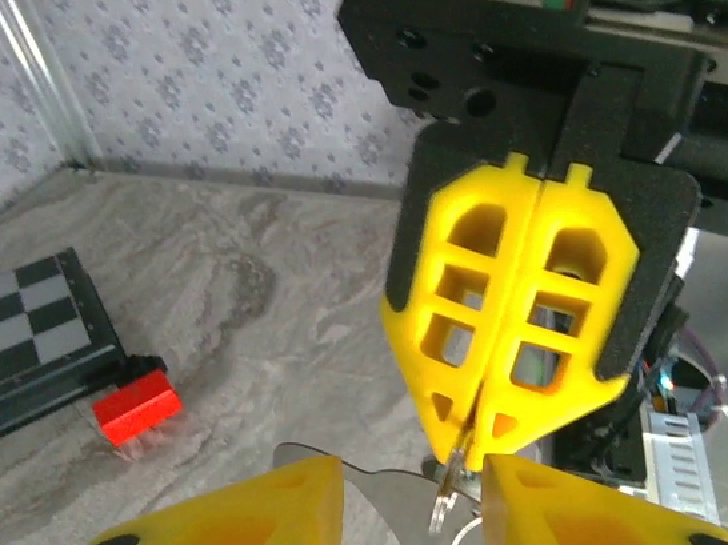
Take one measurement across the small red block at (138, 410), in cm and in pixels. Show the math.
True size ≈ 3.9 cm
Opposite edges: (126, 387), (148, 428)
Apparent size = sqrt((148 - 126)^2 + (428 - 387)^2) = 47 px
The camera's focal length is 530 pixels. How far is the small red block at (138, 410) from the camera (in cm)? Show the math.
Distance = focal length * true size / apparent size = 530 * 3.9 / 47 = 44.0 cm
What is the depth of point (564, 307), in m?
0.103
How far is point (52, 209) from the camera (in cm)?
69.8
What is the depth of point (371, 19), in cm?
10.3
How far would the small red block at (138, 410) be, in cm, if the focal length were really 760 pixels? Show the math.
Distance = focal length * true size / apparent size = 760 * 3.9 / 47 = 63.1 cm
